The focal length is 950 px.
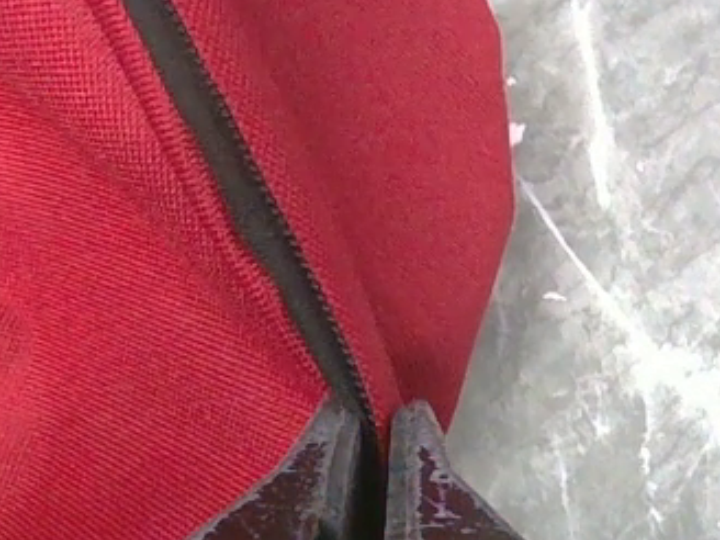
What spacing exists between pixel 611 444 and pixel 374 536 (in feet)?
0.570

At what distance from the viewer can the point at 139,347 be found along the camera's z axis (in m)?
0.183

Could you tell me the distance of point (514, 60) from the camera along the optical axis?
0.873 feet

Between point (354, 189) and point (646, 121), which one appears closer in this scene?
point (354, 189)

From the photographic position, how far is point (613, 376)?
25.5 centimetres

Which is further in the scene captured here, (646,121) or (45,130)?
(646,121)

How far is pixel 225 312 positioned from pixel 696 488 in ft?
0.486

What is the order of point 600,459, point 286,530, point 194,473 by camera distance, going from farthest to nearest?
point 600,459, point 194,473, point 286,530

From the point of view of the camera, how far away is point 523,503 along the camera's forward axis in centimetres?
24.7

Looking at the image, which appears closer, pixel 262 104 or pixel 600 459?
pixel 262 104

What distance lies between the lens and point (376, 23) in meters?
0.190

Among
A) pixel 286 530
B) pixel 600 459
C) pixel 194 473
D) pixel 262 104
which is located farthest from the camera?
pixel 600 459

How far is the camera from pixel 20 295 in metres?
0.188

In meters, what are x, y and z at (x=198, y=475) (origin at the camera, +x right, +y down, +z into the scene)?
(-0.030, 0.039, 0.180)

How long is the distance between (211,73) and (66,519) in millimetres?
93

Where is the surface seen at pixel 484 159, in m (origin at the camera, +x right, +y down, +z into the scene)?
(0.026, -0.023, 0.199)

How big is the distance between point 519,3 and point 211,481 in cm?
16.3

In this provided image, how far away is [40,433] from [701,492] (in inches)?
6.75

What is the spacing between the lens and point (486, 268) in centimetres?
19.8

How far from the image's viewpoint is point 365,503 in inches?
4.19

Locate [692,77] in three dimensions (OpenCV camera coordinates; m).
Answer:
(0.097, -0.056, 0.272)

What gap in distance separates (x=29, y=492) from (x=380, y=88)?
103 millimetres

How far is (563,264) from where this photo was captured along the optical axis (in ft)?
0.847
